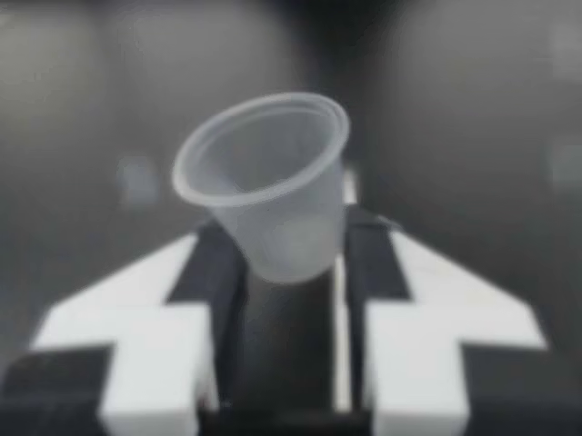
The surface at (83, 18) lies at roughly 52 cm from the camera.
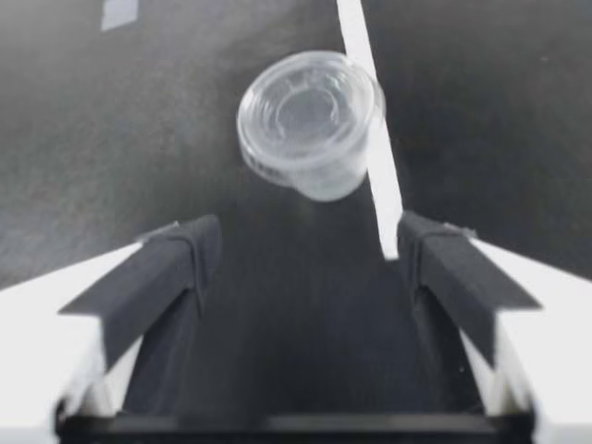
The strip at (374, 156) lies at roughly 20 cm from the camera.
